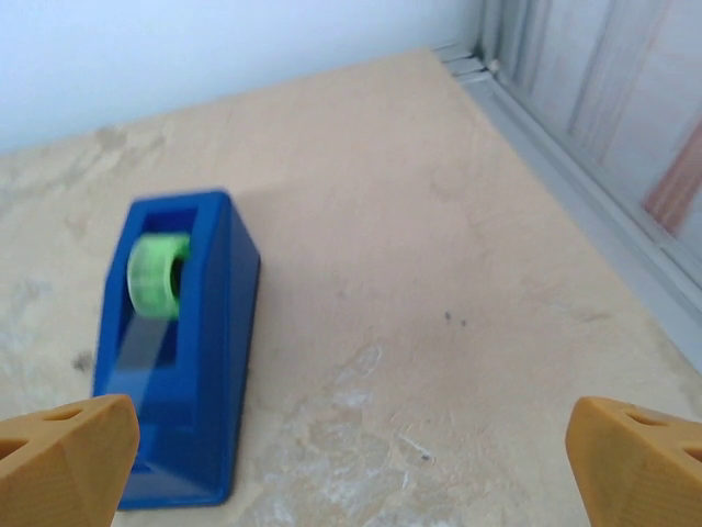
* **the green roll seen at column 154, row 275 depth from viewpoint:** 19.9 cm
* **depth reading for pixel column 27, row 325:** 28.5 cm
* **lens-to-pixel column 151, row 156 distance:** 38.5 cm
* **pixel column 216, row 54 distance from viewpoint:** 44.6 cm
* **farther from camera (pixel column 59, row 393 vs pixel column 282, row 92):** pixel column 282, row 92
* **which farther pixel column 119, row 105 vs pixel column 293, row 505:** pixel column 119, row 105
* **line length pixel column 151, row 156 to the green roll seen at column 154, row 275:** 22.9 cm
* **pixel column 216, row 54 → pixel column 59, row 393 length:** 35.3 cm
